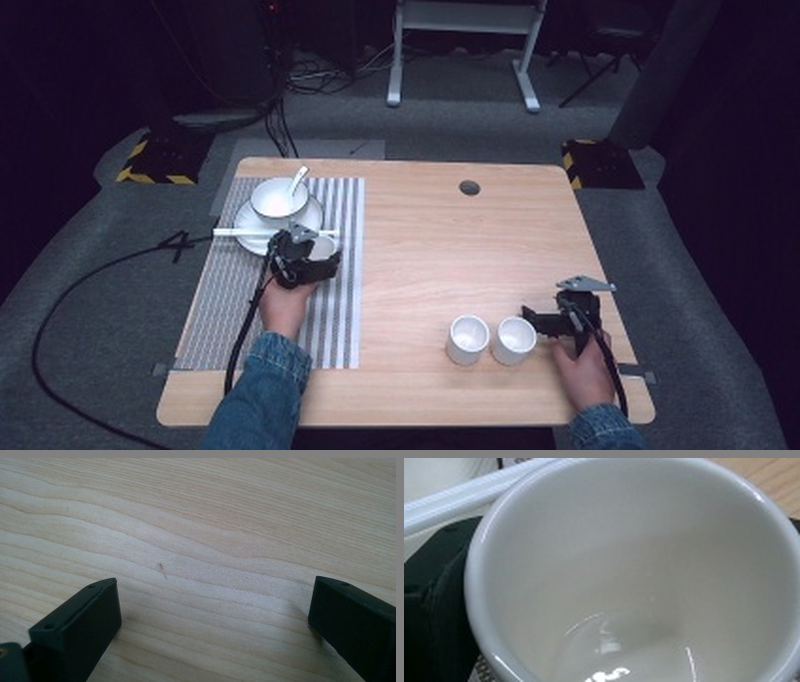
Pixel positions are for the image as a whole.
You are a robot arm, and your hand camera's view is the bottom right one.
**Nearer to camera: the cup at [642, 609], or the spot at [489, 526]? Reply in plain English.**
It's the spot at [489, 526].

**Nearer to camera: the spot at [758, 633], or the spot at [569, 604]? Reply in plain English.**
It's the spot at [758, 633].

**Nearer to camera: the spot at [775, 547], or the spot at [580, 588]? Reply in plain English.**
It's the spot at [775, 547].

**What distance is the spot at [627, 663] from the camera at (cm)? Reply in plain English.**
Depth: 12.3cm.

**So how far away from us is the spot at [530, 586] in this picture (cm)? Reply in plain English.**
Depth: 10.4cm.

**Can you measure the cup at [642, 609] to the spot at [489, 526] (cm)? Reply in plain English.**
Roughly 6.1cm in a straight line.

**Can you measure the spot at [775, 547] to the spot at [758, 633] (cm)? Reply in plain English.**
Around 1.9cm.

